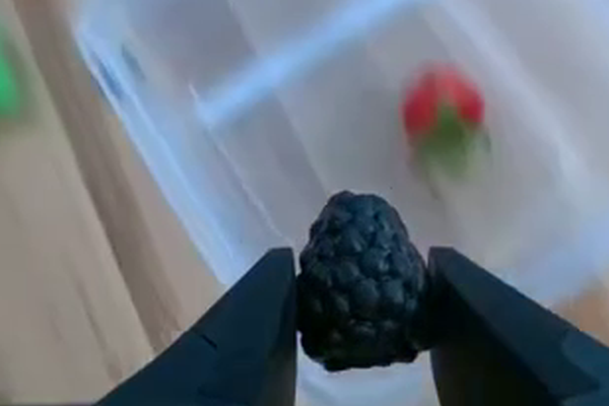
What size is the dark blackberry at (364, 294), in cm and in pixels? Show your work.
Physical size ≈ 2.6 cm
Endpoints: (364, 196), (364, 367)
Apparent size = 367 − 196 = 171 px
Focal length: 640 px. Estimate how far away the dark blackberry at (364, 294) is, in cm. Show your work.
Depth = focal length × physical size / apparent size = 640 × 2.6 / 171 = 9.7 cm
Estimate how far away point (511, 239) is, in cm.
25.9
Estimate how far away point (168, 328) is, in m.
0.251
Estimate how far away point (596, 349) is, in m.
0.071
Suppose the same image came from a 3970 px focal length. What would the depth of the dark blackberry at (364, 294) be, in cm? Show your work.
Depth = focal length × physical size / apparent size = 3970 × 2.6 / 171 = 60.4 cm
